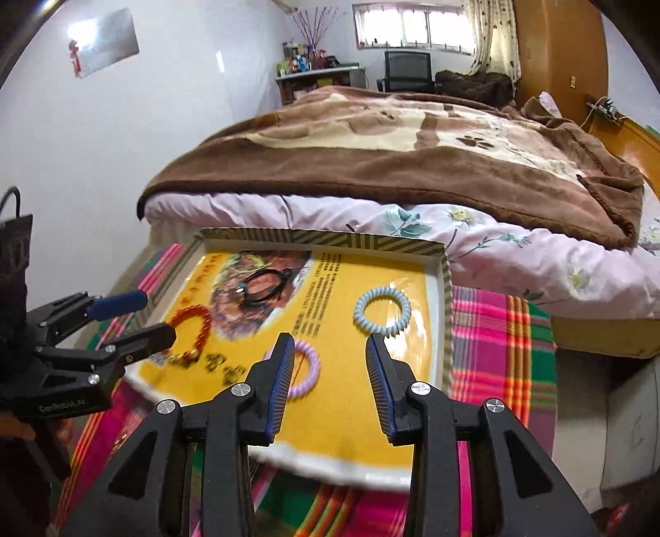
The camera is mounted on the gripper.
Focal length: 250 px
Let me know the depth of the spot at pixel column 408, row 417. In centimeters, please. About 6.9 centimeters
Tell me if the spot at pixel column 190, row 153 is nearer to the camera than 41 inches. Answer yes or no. Yes
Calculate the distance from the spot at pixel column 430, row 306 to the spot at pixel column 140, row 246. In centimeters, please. About 149.4 centimeters
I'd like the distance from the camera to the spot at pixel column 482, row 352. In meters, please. About 0.195 meters
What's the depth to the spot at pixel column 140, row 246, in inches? About 45.1 inches
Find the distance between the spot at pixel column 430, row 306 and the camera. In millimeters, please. About 235 millimeters
